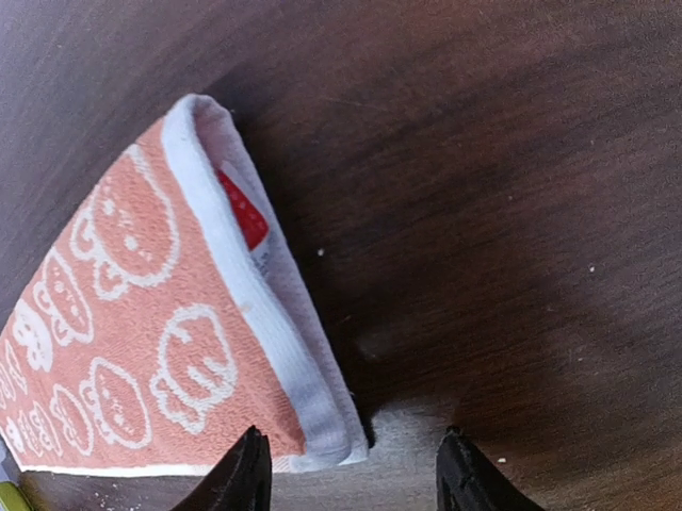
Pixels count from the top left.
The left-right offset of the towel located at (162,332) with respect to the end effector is 67 mm to the left.
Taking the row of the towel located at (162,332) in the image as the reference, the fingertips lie below it.
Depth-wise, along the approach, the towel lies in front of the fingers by 31 mm.
